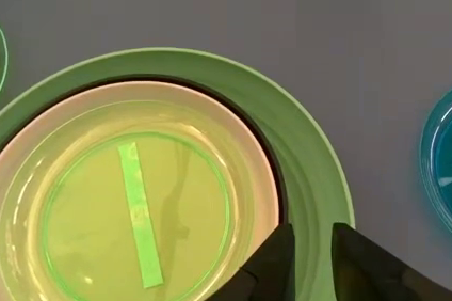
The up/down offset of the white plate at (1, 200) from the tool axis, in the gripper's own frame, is 1.2 in down.
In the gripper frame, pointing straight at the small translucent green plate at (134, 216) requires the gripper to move down.
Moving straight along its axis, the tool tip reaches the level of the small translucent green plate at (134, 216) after 4.7 in.
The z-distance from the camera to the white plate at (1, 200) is 8.7 in.
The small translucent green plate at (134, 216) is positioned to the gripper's left.
